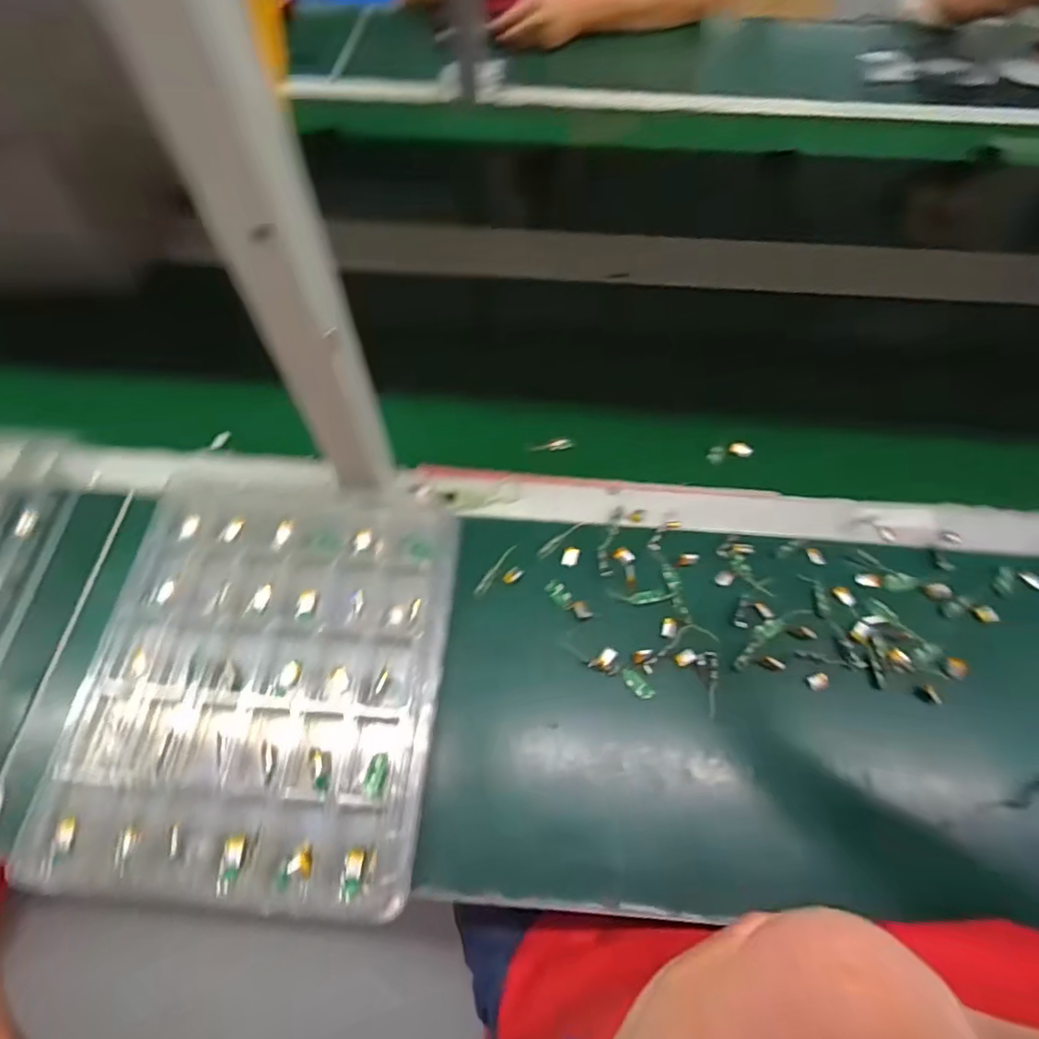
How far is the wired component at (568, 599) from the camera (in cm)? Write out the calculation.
Edges: (547, 583), (589, 619)
True size ≈ 4.7 cm
Size in the image = √((589 - 547)² + (619 - 583)²) = 55 px
Focal length ≈ 580 px
Distance from the camera = focal length × true size / size in the image = 580 × 4.7 / 55 = 49.6 cm
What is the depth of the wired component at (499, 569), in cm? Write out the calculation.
Edges: (517, 545), (473, 595)
True size ≈ 5.8 cm
Size in the image = √((517 - 473)² + (595 - 545)²) = 67 px
Distance from the camera = focal length × true size / size in the image = 580 × 5.8 / 67 = 50.2 cm
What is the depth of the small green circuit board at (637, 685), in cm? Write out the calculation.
Edges: (623, 667), (651, 698)
True size ≈ 3.4 cm
Size in the image = √((651 - 623)² + (698 - 667)²) = 42 px
Distance from the camera = focal length × true size / size in the image = 580 × 3.4 / 42 = 47.0 cm
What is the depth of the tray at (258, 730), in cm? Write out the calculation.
Edges: (8, 849), (415, 849)
True size ≈ 30.7 cm
Size in the image = 415 - 8 = 407 px
Distance from the camera = focal length × true size / size in the image = 580 × 30.7 / 407 = 43.7 cm
